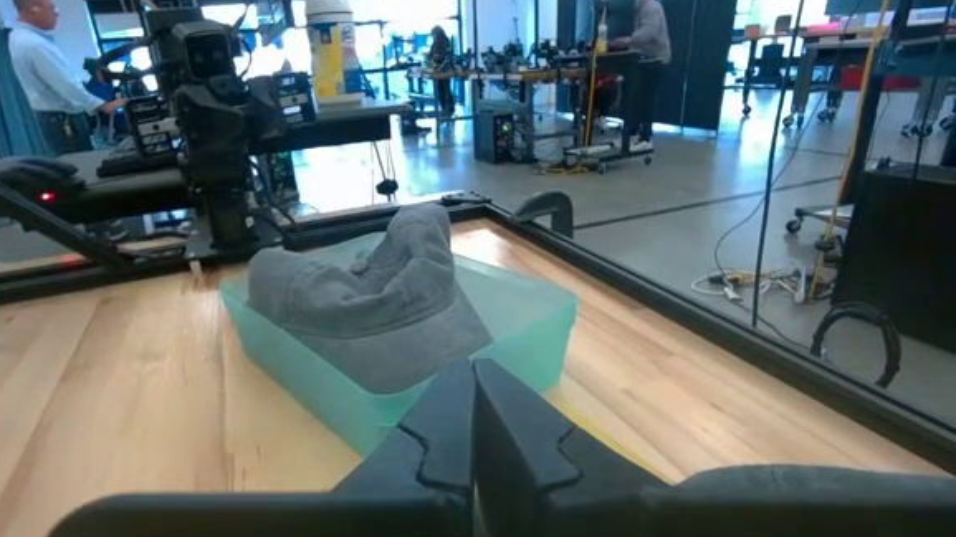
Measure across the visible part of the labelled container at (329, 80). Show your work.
True size ≈ 9.3 cm
Edges: (313, 52), (354, 48)
Size in pixels = √((354 − 313)² + (52 − 48)²) = 41 px
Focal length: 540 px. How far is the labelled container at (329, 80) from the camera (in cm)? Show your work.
Distance from the camera = focal length × true size / size in pixels = 540 × 9.3 / 41 = 122.5 cm
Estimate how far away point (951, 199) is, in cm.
173.8
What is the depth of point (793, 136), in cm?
437.5
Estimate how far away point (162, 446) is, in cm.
37.5
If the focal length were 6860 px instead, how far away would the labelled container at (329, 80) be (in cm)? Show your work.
Distance from the camera = focal length × true size / size in pixels = 6860 × 9.3 / 41 = 1556.0 cm
